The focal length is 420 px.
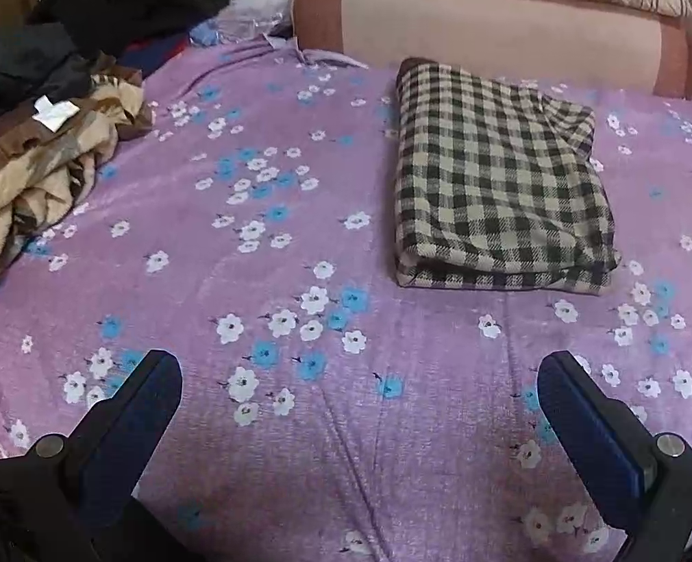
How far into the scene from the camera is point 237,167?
0.495m

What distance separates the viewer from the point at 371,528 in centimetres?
24.6

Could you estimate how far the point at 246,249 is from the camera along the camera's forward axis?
15.92 inches

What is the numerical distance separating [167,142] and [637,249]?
0.618 meters

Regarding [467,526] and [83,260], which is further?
[83,260]

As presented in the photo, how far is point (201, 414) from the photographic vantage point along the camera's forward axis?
296 millimetres

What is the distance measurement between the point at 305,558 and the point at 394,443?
10.4cm

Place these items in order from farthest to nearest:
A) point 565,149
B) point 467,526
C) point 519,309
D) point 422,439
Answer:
point 565,149 > point 519,309 > point 422,439 > point 467,526

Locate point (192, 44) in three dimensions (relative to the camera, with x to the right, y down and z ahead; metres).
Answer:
(-0.318, -0.469, 0.717)

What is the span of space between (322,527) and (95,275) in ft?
1.061

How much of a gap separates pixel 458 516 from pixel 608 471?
0.213m

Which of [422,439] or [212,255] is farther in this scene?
[212,255]

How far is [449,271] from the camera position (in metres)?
0.358

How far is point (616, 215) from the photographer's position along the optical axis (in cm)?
41.7

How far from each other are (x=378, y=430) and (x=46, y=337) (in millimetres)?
319

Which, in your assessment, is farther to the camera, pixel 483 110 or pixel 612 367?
pixel 483 110

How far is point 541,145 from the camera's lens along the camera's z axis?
16.32 inches

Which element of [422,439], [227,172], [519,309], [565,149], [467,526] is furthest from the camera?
[227,172]

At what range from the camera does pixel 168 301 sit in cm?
36.3

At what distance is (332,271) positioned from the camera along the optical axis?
38.5 cm

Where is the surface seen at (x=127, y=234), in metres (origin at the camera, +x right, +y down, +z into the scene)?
(-0.244, -0.046, 0.423)

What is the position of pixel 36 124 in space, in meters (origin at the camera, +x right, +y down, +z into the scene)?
(-0.364, -0.168, 0.368)

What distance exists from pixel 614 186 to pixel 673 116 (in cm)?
34.1
